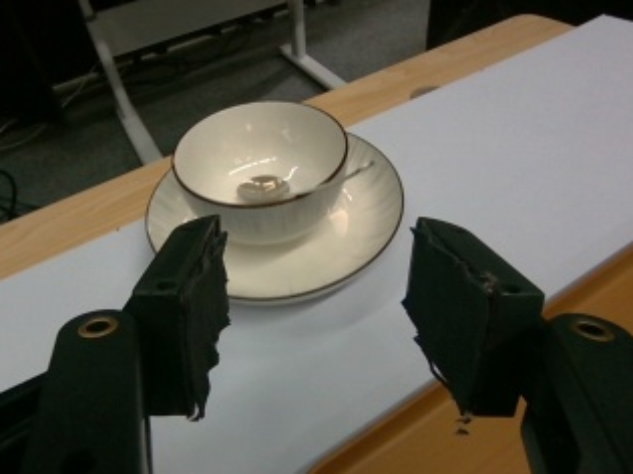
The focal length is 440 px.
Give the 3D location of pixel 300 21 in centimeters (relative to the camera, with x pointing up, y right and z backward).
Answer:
(84.5, -6.6, -170.3)

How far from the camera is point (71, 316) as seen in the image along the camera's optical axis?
28.1 cm

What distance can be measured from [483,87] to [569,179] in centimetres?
14.4

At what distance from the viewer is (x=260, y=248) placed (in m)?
0.302

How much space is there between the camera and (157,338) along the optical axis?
74 mm

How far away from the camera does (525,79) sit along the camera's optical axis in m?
0.455

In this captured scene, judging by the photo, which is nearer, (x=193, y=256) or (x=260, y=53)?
(x=193, y=256)

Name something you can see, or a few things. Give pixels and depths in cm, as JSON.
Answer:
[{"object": "bowl", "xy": [258, 163], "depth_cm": 32.5}, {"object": "saucer", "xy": [358, 223], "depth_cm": 31.4}]

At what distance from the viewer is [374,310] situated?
0.278 m

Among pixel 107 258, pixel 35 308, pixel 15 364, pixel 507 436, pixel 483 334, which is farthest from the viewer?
pixel 107 258

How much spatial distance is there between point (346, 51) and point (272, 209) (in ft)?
5.968

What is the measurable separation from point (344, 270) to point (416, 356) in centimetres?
6.7

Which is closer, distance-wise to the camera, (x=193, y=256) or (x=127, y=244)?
(x=193, y=256)

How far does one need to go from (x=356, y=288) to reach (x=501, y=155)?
183 millimetres

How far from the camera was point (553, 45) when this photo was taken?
1.640ft

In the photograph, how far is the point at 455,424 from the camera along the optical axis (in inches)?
8.87

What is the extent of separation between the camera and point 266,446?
0.733 ft

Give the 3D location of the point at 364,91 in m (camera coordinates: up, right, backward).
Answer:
(0.163, 0.053, -0.494)
